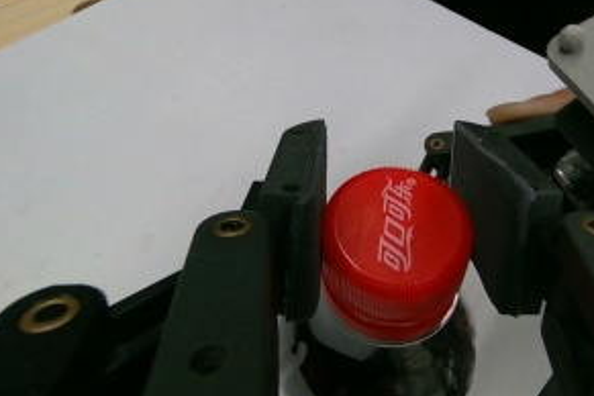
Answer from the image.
For this image, determine the depth of the red cap seen at 397,250.
Close to 87 mm.
Tell me how wide the red cap seen at 397,250 is.
Close to 29 mm.
